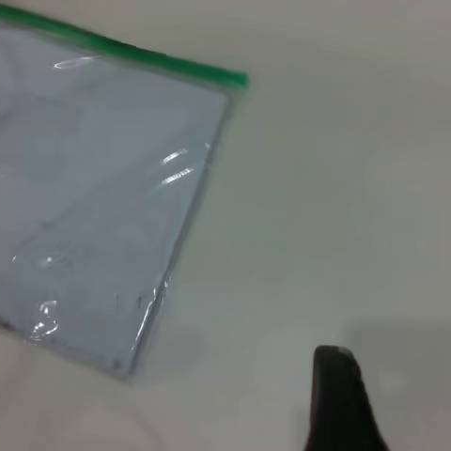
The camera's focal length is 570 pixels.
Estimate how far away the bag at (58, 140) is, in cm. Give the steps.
Physical size ≈ 23.6 cm
Endpoints: (4, 328), (89, 33)
Size in pixels = √((89 − 4)² + (328 − 33)²) = 307 px
Distance from the camera = focal length × physical size / size in pixels = 570 × 23.6 / 307 = 43.8 cm
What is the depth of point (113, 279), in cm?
41.4
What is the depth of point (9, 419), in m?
0.405
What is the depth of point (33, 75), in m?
0.455
